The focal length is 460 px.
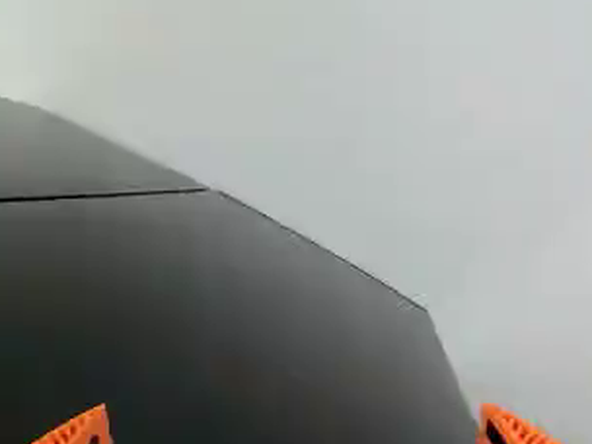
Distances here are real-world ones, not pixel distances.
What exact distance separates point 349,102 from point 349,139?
6.2 cm

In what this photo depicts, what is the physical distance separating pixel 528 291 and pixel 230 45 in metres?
0.69

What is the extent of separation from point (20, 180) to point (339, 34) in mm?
604

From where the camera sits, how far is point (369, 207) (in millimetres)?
875

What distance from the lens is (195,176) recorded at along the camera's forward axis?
36.57 inches

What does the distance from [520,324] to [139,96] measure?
0.83 metres

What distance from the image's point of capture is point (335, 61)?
876 mm

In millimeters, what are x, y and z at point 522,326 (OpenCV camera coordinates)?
(416, 191, 835)

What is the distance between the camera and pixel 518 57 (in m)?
0.83

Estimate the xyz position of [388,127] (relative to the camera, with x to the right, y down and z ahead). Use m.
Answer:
(0.162, -0.159, 0.866)

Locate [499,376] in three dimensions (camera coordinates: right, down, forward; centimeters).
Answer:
(38.6, 29.1, 84.3)

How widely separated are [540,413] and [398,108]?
625mm

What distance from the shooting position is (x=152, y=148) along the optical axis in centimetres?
93.9

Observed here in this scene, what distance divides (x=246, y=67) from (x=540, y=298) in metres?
0.67

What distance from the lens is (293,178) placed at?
89.6cm

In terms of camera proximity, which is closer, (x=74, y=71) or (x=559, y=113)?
(x=559, y=113)

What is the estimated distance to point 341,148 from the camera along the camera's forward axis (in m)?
0.88

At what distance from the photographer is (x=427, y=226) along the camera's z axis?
0.86 m

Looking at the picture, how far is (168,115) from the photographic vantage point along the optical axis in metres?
0.93
